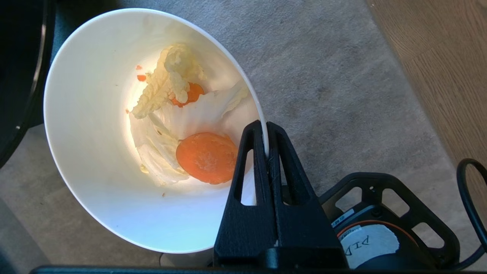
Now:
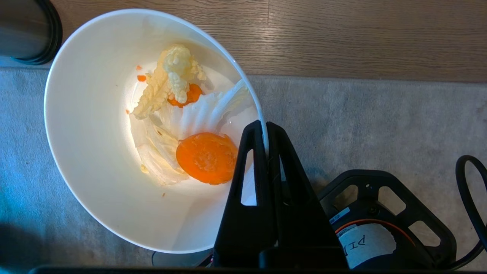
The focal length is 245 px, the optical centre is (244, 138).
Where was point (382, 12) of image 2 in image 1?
[455, 19]
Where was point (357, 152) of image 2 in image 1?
[395, 157]
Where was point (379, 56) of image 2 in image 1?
[441, 64]
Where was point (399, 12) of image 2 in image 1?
[474, 22]
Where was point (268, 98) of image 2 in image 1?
[317, 87]
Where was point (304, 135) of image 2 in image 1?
[345, 131]
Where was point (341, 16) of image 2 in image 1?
[412, 16]
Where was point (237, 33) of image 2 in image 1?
[301, 14]
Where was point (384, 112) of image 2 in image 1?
[433, 122]
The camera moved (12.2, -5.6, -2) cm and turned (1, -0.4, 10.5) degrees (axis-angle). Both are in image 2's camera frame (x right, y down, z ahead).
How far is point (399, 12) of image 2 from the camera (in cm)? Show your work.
In image 1: (474, 22)
Lens distortion: small
With the camera's turn undone = (474, 22) rotated by (-1, 0.4, -10.5) degrees = (450, -13)
Disparity in x = 450 - 399 = 51 px
Pixels from centre = 450 - 244 = 206 px
Depth = (focal length * move right - pixels from centre * move ahead) / disparity = (245 * 12.2 - 206 * (-2)) / 51 = (2989 - (-412)) / 51 = 3401 / 51 = 66.7 cm
